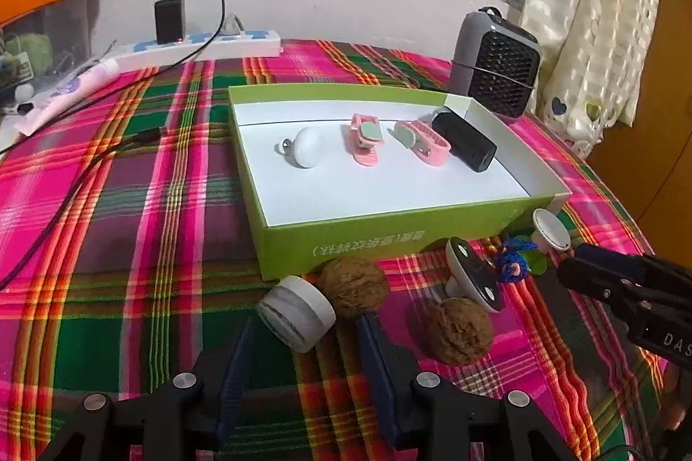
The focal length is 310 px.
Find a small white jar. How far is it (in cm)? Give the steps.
Pixel: (298, 312)
Opposite edges: (272, 288), (321, 337)
Size in the image = sqrt((321 - 272)^2 + (337 - 288)^2) = 69 px
Real size: about 2.6 cm
Distance from the camera = focal length * real size / size in the image = 310 * 2.6 / 69 = 11.7 cm
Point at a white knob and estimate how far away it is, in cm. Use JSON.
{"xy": [308, 147], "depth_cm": 18.8}
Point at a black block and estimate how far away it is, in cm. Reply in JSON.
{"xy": [464, 141], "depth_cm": 22.3}
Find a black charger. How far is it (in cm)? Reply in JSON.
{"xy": [170, 21], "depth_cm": 30.5}
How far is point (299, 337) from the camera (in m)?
0.11
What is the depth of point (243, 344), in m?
0.10
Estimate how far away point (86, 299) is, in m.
0.12
